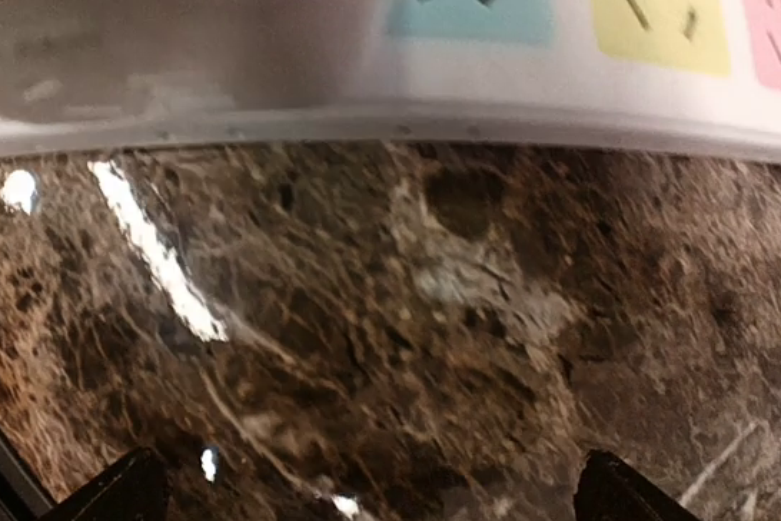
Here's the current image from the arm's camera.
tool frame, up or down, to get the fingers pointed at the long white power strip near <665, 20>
Move the gripper up.
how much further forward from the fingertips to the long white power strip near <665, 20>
Close to 0.022 meters.
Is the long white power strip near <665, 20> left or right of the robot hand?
Pretty sure it's right.
